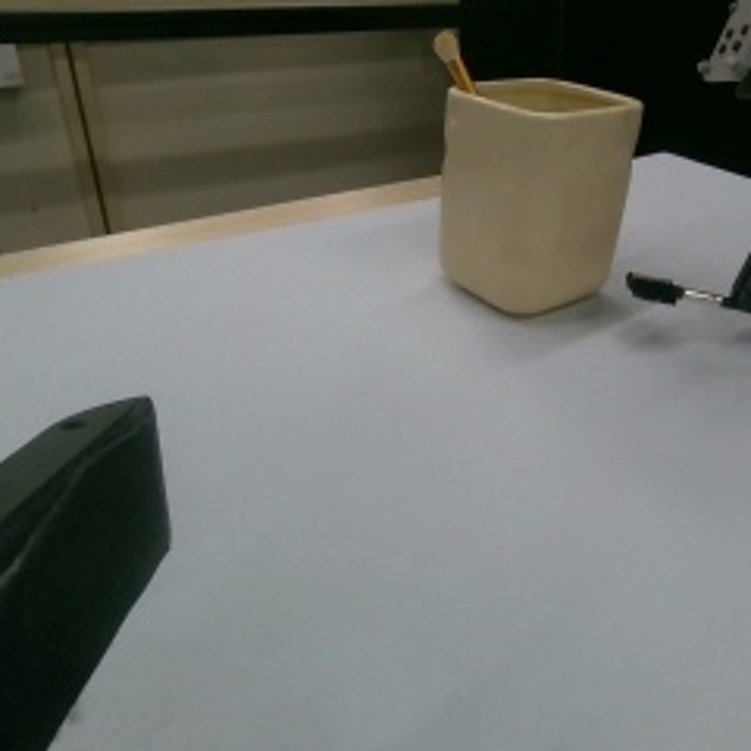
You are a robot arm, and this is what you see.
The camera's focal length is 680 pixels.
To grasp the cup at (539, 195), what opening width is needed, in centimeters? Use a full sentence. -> The span of the cup at (539, 195) from edge to edge is 9.7 cm.
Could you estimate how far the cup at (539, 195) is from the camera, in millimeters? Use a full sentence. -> The cup at (539, 195) sits 333 mm from the camera.
